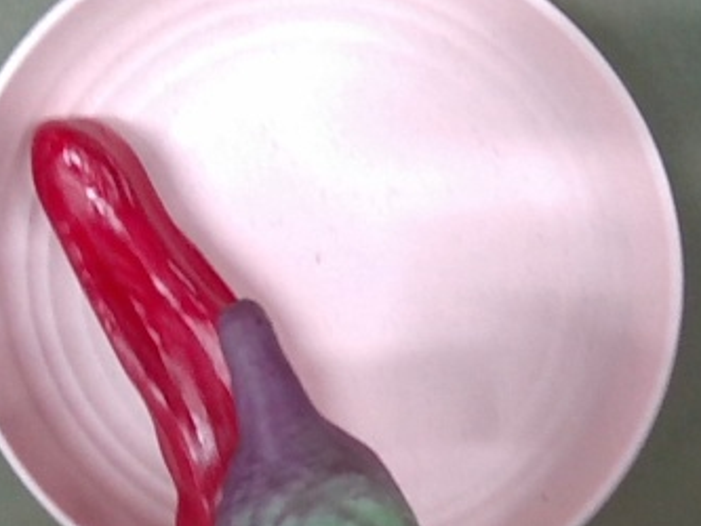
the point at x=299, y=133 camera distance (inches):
9
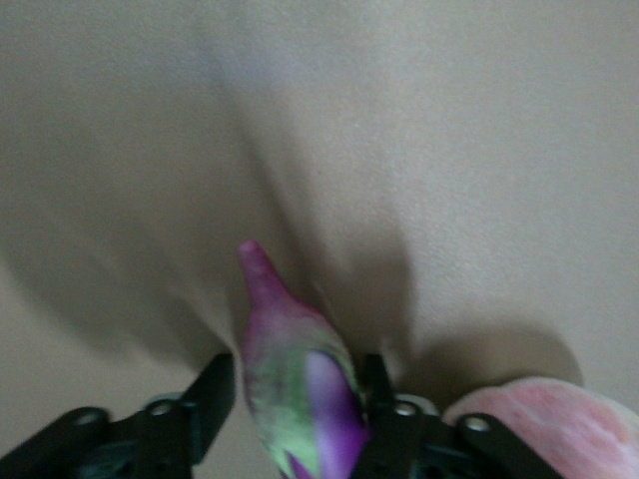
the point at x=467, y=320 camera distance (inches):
6
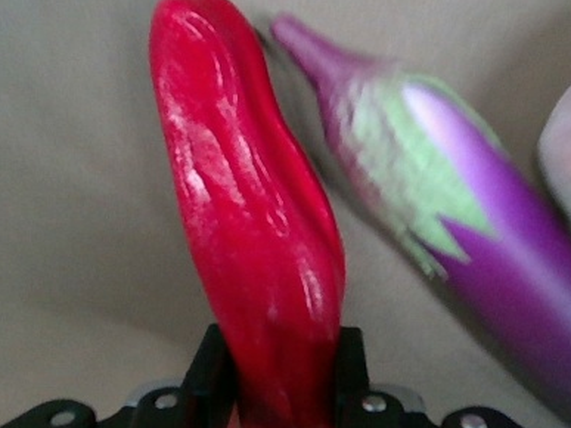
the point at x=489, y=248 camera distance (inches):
5
